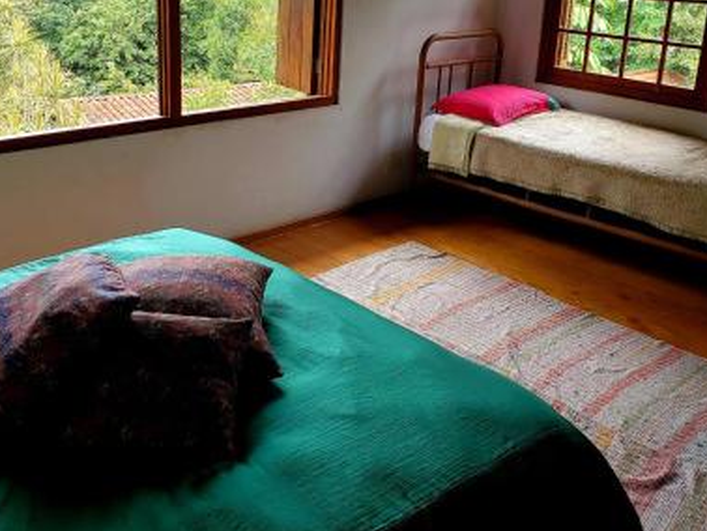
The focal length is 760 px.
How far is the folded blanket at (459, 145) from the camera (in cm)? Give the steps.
Edge pixels: (461, 117), (447, 172)
Physical span ≈ 28.3 cm
Span in pixels = √((461 - 447)² + (172 - 117)²) = 57 px
Distance from the camera = focal length × physical span / span in pixels = 760 × 28.3 / 57 = 377.3 cm
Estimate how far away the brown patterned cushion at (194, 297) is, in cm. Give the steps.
Edge pixels: (120, 268), (276, 360)
Physical span ≈ 37.5 cm
Span in pixels = √((276 - 120)² + (360 - 268)²) = 181 px
Distance from the camera = focal length × physical span / span in pixels = 760 × 37.5 / 181 = 157.5 cm
